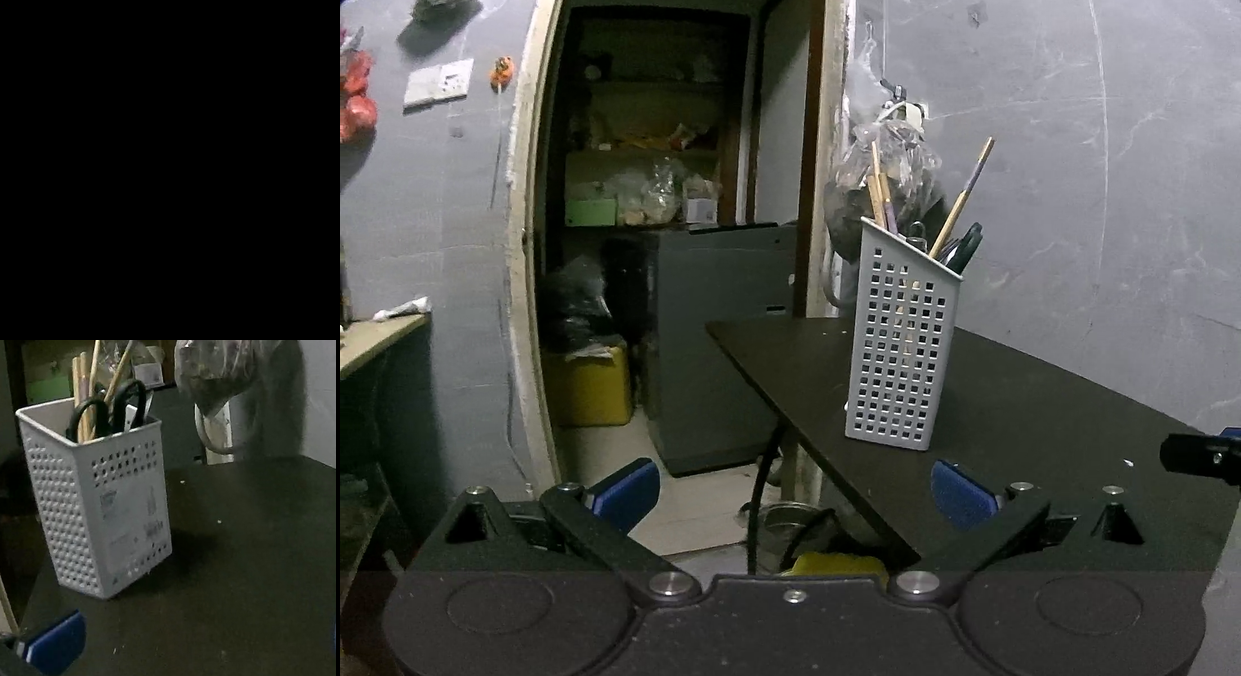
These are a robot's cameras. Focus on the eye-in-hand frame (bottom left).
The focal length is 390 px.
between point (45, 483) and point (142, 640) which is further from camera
point (45, 483)
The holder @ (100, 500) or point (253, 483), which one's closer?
the holder @ (100, 500)
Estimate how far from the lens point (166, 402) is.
133.5 cm
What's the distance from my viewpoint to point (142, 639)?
28.3 cm
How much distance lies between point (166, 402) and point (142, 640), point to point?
115.1 cm
